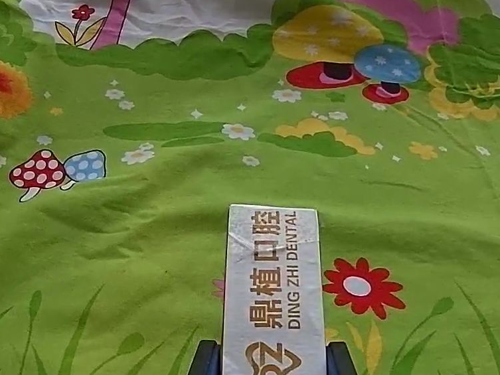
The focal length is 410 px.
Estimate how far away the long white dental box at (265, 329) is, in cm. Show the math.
True size ≈ 2.9 cm
Opposite edges: (223, 328), (324, 331)
Size in pixels = √((324 − 223)² + (331 − 328)²) = 101 px
Distance = focal length × true size ÷ size in pixels = 410 × 2.9 ÷ 101 = 11.8 cm
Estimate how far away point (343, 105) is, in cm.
27.7
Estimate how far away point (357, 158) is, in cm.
24.7
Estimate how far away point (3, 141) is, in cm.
21.3
